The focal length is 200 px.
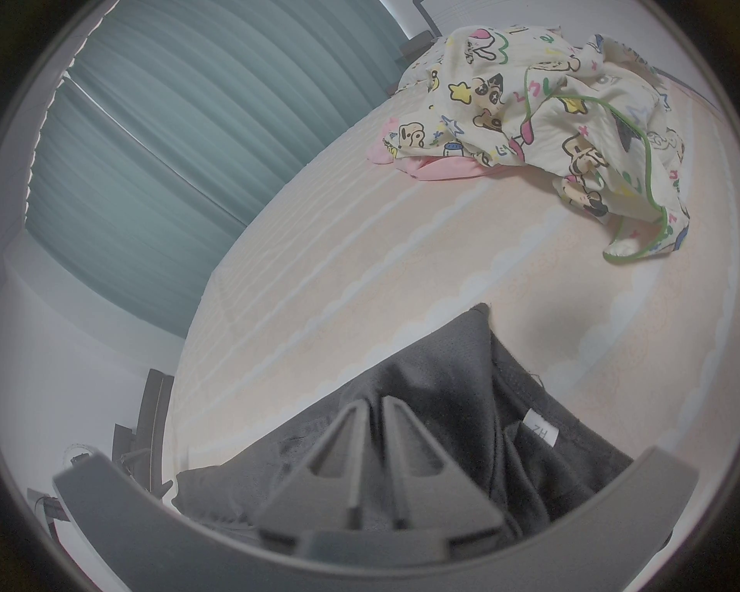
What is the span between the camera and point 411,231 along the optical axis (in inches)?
7.46

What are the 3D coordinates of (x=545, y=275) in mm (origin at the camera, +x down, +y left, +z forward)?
(-13, -111, 102)

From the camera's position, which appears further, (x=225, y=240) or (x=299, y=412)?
(x=225, y=240)

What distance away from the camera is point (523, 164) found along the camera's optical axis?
13.0 centimetres

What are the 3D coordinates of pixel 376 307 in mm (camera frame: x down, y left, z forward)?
(10, -6, 169)

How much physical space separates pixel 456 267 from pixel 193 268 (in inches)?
81.00

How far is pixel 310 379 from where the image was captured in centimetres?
17.2

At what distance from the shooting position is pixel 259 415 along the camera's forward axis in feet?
0.621

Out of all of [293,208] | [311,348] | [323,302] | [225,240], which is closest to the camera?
[311,348]

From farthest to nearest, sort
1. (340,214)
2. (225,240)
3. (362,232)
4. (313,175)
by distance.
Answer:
(225,240), (313,175), (340,214), (362,232)

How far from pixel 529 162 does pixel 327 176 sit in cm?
49.5

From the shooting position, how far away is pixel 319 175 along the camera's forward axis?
0.560 m

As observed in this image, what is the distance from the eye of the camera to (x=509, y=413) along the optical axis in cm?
7.8

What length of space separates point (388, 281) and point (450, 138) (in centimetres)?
16.7

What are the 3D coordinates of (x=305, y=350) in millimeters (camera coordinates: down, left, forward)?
(55, 66, 195)

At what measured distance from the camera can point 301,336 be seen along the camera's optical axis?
0.687ft

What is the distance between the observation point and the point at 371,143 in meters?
0.428

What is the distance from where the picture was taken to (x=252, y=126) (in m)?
0.912

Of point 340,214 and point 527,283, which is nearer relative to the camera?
point 527,283

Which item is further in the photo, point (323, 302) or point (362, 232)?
point (362, 232)

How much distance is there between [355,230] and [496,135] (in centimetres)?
18.7

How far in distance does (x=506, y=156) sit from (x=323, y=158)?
0.798 metres

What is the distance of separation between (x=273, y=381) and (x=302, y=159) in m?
1.434
